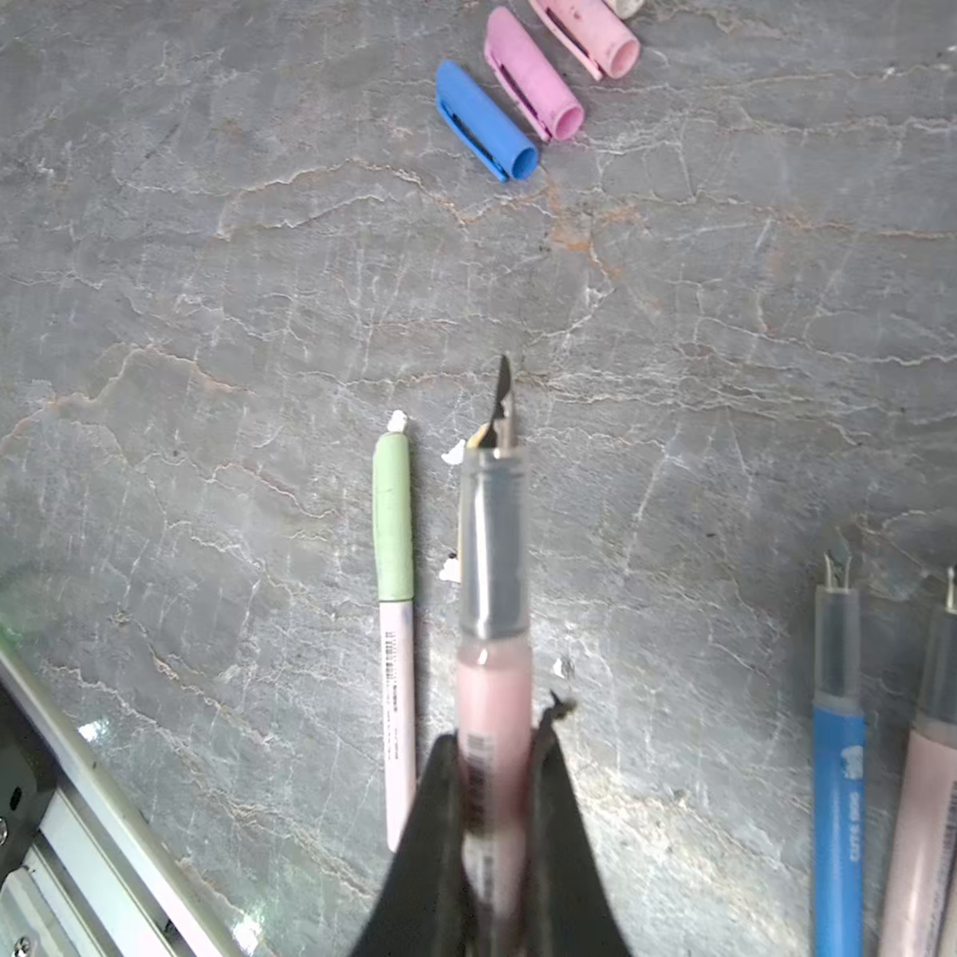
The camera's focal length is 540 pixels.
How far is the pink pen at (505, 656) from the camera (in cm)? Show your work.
True span ~ 1.1 cm
Edge pixels: (458, 656), (531, 656)
Apparent span = 531 - 458 = 73 px
Distance from the camera = focal length * true span / apparent span = 540 * 1.1 / 73 = 8.1 cm
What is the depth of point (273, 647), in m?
0.227
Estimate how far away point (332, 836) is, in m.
0.206
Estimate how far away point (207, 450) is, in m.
0.255
